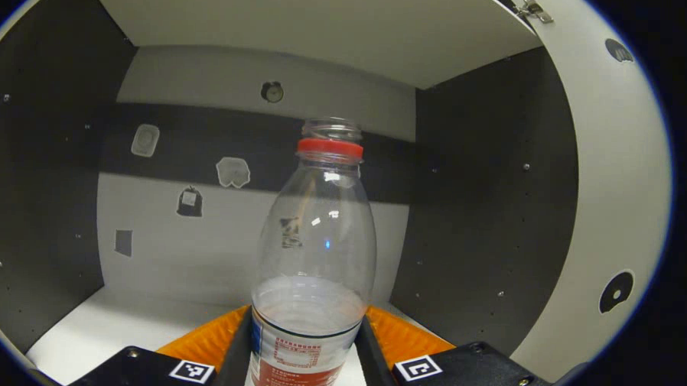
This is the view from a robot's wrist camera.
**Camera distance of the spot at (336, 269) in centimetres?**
9.2 cm

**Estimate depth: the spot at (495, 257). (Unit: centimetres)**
23.6 cm

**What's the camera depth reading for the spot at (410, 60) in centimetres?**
29.5 cm

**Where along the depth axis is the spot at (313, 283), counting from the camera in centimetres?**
9.0 cm

